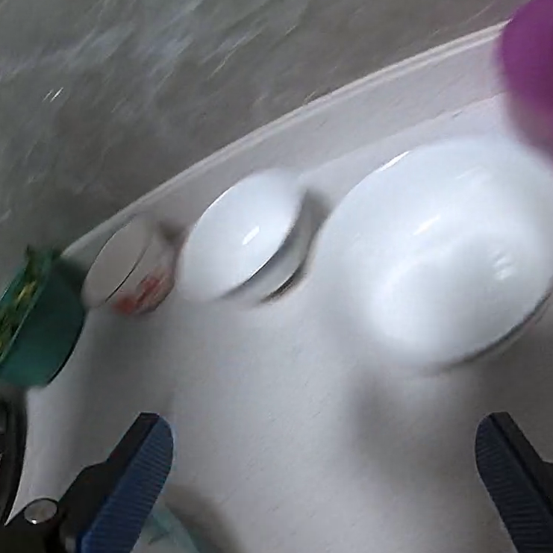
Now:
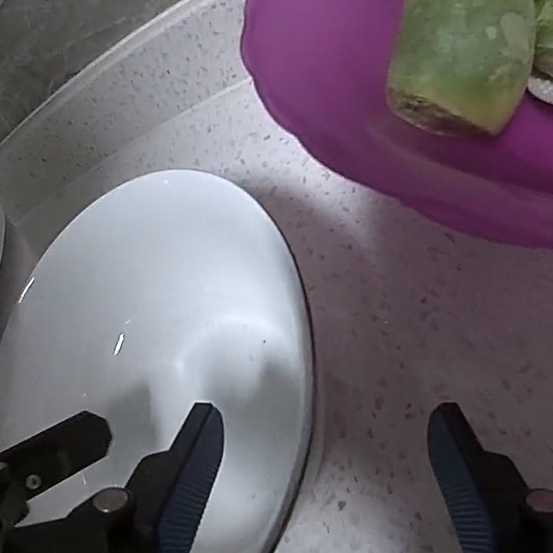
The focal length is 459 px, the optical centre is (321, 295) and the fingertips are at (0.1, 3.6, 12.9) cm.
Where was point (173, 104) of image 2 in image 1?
[405, 120]
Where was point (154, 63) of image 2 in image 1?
[394, 93]
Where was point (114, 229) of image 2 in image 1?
[419, 170]
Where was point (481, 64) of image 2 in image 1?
out of view
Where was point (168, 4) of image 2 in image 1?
[407, 56]
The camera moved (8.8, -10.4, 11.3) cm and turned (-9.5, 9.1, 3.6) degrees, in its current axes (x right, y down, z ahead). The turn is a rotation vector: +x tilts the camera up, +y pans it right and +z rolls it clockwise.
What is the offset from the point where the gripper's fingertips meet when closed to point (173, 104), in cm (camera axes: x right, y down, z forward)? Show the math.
In image 1: (405, 120)
Lens distortion: too large to triangulate
Estimated depth: about 25.1 cm
Right of the camera: about -9.0 cm
Down from the camera: about -11.6 cm
From the fingertips = (right, down, depth) - fingertips = (-9.0, -11.6, 25.1) - (0.1, 3.6, 12.9) = (-9.1, -15.2, 12.2) cm
Is that point where the fingertips would close? no
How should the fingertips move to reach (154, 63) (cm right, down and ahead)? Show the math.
In image 1: (394, 93)
Lens distortion: too large to triangulate
Estimated depth: about 22.3 cm
Right of the camera: about -9.4 cm
Down from the camera: about -13.1 cm
From the fingertips = (right, down, depth) - fingertips = (-9.4, -13.1, 22.3) - (0.1, 3.6, 12.9) = (-9.5, -16.7, 9.4) cm
Is that point where the fingertips would close? no
